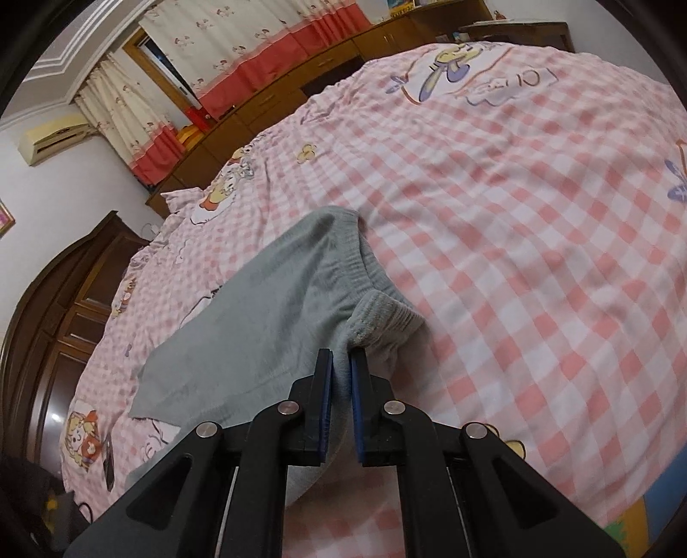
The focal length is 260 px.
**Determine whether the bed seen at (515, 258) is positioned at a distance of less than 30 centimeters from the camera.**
yes

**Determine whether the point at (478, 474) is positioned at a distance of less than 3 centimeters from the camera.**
no

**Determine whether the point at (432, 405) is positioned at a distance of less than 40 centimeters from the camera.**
yes

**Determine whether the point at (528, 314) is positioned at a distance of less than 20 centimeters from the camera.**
yes

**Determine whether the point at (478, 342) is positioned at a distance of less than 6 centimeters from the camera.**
no

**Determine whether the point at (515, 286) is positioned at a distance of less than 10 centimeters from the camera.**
no

